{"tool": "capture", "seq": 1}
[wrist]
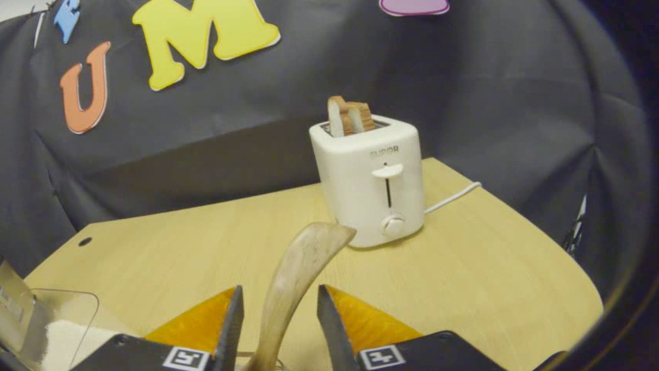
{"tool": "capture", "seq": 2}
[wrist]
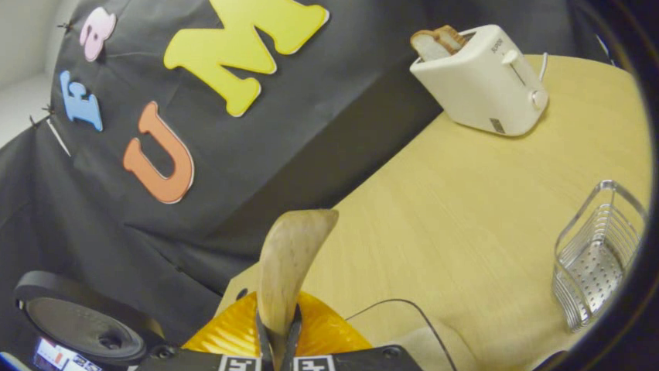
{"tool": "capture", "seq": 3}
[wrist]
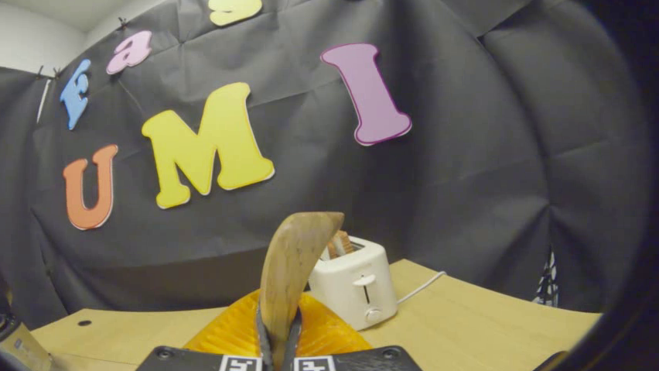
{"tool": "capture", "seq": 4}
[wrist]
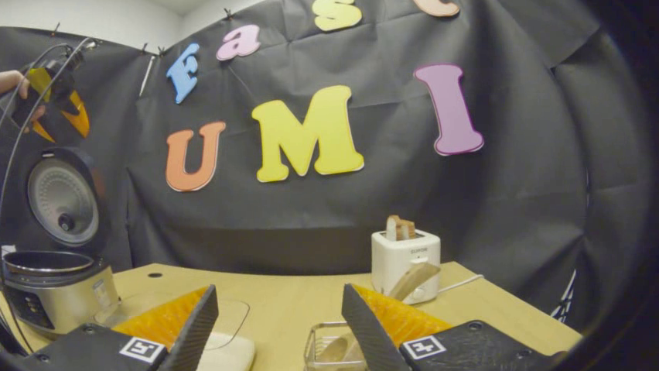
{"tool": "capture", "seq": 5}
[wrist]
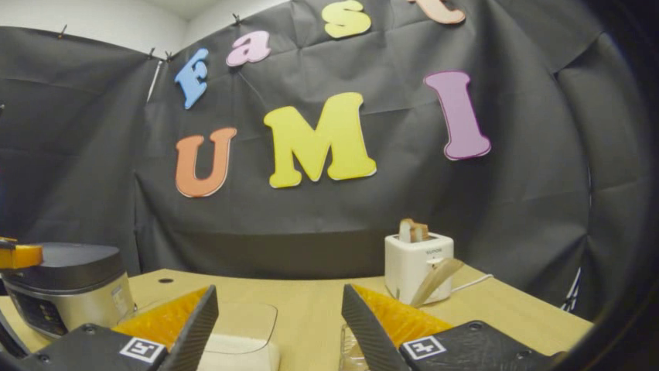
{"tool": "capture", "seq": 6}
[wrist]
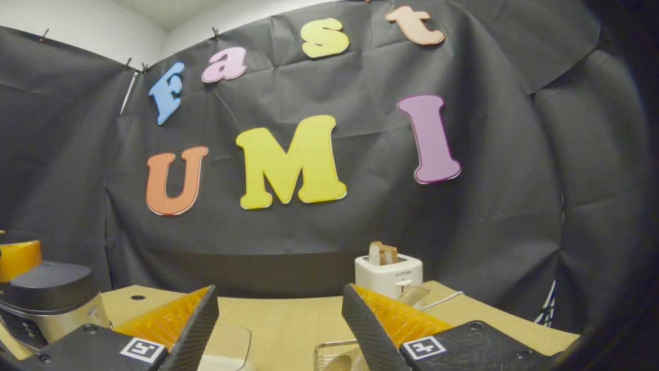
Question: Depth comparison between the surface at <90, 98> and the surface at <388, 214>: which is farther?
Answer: the surface at <90, 98>

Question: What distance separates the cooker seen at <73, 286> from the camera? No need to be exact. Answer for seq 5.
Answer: roughly 16 centimetres

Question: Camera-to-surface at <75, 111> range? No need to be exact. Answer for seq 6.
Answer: roughly 75 centimetres

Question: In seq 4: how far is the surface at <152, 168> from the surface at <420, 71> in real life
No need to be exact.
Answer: roughly 120 centimetres

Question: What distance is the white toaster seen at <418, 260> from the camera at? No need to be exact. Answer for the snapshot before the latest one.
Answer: roughly 48 centimetres

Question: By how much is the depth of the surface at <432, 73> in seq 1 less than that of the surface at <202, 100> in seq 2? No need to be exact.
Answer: 13 centimetres

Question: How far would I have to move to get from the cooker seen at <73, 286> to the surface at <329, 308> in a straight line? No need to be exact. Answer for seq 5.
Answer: roughly 51 centimetres

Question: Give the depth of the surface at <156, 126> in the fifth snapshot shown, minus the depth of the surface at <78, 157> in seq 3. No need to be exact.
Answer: 49 centimetres

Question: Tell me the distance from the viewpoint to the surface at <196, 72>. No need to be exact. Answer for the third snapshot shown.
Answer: roughly 63 centimetres

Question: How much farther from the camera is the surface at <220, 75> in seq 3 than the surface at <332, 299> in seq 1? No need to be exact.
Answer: 50 centimetres

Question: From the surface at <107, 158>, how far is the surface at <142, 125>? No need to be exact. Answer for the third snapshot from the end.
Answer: roughly 29 centimetres

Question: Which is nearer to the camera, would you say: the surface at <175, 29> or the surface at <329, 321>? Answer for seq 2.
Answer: the surface at <329, 321>

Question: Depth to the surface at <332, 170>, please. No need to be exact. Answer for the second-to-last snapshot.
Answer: roughly 79 centimetres

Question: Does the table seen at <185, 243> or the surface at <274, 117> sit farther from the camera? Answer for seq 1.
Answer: the surface at <274, 117>

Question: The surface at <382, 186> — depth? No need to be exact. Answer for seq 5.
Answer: roughly 73 centimetres

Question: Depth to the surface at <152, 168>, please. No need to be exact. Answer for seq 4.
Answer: roughly 99 centimetres

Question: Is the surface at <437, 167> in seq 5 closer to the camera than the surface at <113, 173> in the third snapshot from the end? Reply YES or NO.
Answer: YES

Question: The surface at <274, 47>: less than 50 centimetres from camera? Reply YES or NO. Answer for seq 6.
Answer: NO

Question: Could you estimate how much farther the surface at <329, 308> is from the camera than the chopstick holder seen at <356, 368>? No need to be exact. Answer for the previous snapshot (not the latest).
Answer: roughly 31 centimetres

